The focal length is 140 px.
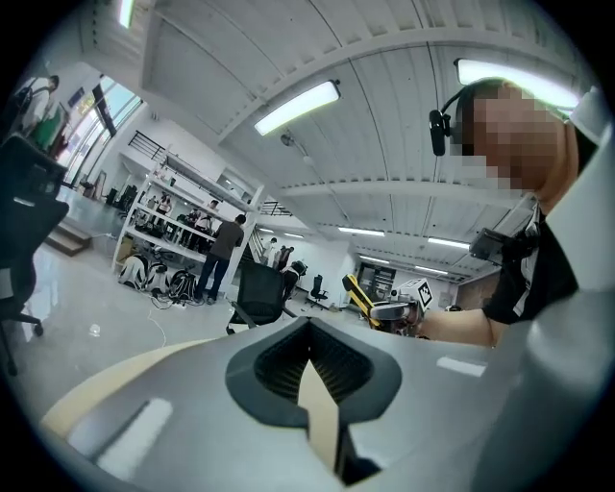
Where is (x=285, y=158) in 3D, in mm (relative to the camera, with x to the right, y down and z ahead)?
(-410, -1669, 2488)

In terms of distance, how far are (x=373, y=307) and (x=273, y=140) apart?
109.13 inches

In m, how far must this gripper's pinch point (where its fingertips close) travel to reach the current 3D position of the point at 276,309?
1.327

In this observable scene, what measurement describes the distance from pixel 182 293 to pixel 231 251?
0.987 metres

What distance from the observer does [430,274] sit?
4292 mm

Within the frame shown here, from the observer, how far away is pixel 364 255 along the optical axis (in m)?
5.050

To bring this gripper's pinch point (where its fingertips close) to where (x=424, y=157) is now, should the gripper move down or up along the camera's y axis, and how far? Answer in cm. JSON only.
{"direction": "up", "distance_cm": 122.3}

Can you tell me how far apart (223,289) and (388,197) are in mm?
3702

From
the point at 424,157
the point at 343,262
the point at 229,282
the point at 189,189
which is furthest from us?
the point at 189,189

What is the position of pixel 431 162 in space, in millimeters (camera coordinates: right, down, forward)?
(1672, -1118, 1429)

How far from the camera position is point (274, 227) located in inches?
225.98

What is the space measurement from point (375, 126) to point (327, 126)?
626mm

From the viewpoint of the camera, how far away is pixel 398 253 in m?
4.691

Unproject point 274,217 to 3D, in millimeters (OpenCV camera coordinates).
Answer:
(-1328, -1132, 5661)

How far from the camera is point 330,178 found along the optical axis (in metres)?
2.683

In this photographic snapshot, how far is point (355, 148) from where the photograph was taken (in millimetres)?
1804

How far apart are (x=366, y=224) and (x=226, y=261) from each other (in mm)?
3577

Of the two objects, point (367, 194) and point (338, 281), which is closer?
point (367, 194)

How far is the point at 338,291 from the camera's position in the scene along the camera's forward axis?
477.5cm

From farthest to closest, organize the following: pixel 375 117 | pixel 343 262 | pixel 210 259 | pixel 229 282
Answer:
1. pixel 343 262
2. pixel 229 282
3. pixel 210 259
4. pixel 375 117

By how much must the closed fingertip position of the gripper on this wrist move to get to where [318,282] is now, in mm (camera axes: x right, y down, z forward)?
(388, 1250, 4982)

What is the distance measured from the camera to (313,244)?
552.4 centimetres

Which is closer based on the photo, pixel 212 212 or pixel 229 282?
pixel 212 212

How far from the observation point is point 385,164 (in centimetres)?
185.3

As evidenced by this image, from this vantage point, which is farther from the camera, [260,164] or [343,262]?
[343,262]

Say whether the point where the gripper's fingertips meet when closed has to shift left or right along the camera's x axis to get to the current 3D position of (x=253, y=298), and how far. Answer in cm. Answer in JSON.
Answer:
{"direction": "left", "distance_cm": 45.0}

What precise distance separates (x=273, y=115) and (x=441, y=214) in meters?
3.262
